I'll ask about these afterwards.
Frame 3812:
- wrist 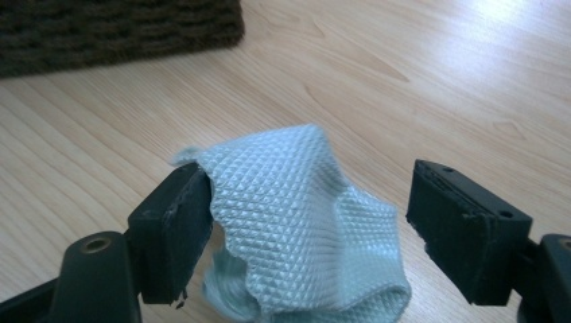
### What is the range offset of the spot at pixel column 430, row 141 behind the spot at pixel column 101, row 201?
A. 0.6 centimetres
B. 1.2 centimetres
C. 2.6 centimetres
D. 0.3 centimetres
C

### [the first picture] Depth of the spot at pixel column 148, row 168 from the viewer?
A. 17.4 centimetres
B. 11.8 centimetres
A

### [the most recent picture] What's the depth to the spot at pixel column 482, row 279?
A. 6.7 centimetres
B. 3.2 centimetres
A

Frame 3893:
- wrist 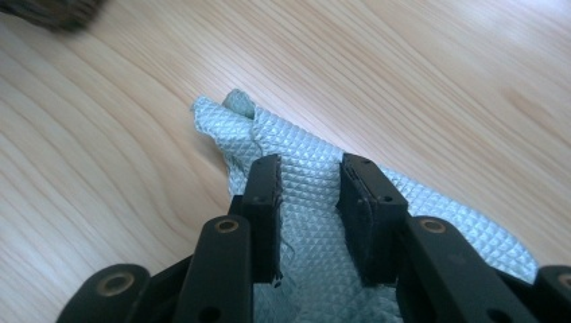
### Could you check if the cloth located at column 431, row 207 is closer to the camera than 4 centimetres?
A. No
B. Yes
A

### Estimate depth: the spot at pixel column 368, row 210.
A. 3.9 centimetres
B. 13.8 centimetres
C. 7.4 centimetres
C

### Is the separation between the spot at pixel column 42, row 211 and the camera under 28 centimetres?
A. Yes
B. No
A

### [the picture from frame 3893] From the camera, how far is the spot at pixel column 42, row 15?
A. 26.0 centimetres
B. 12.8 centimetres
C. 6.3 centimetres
B

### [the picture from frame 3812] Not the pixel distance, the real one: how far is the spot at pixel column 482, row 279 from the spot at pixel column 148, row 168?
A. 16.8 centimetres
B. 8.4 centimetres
A

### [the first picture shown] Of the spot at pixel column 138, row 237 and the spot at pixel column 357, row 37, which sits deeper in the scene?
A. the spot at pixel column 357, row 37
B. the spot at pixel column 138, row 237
A

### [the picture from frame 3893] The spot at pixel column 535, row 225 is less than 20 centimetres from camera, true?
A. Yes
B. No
A

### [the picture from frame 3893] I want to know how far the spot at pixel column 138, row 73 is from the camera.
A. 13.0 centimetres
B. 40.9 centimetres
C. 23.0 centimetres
A

